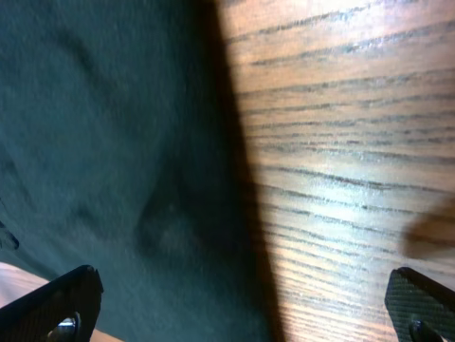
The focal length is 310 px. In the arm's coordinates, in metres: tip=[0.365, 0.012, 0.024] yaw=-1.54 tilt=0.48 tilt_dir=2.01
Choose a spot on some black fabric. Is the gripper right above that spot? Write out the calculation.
Black fabric: at (89, 181)
Going straight down, the gripper lands at: (280, 217)
Offset right in the picture ≈ -0.083 m
Offset up in the picture ≈ 0.002 m
Picture right, in the arm's axes = (cos(yaw), sin(yaw)) = (cos(-1.54), sin(-1.54)) = (0.031, -1.000)
Picture up, in the arm's axes = (-sin(yaw), cos(yaw)) = (1.000, 0.031)
Move = offset right × picture right + offset up × picture up = -0.083 × (0.031, -1.000) + 0.002 × (1.000, 0.031) = (-0.001, 0.083) m
Target = tip + move = (0.365, 0.012) + (-0.001, 0.083) = (0.364, 0.095) m
Length of the move = √((-0.001)² + 0.083²) = 0.083 m
Lined up (within 0.02 m)? 0.083 ≥ 0.02, so no
